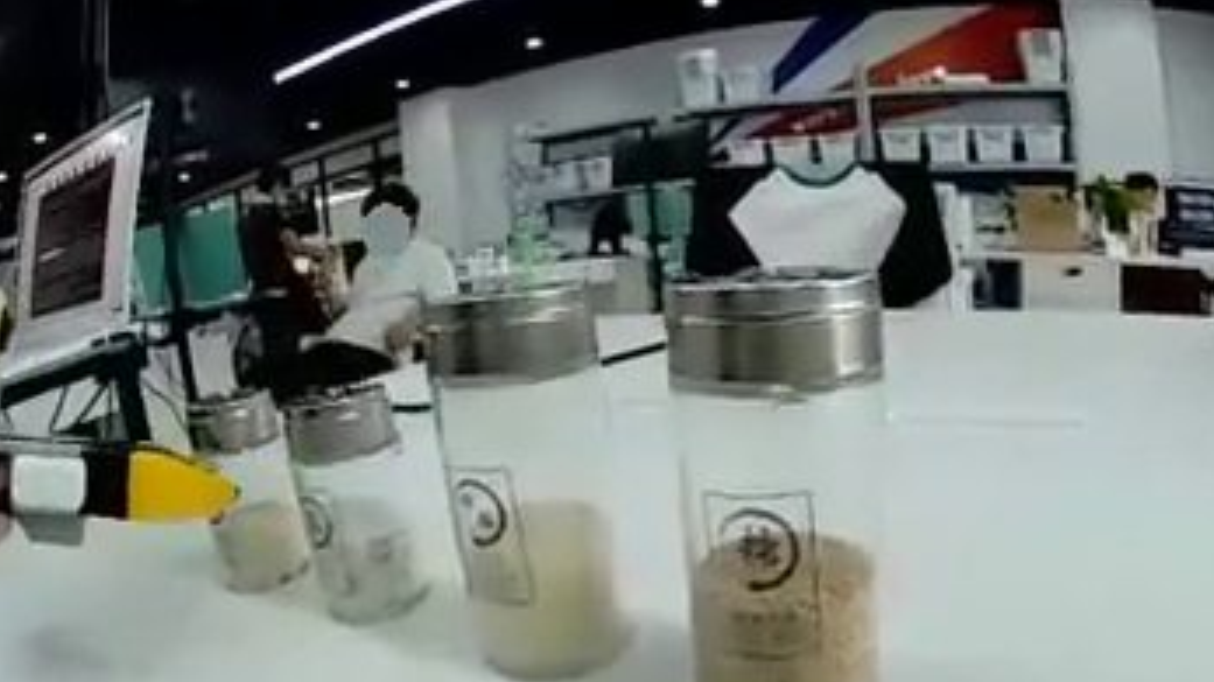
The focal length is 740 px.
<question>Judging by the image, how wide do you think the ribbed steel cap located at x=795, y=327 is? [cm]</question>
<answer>2.5</answer>
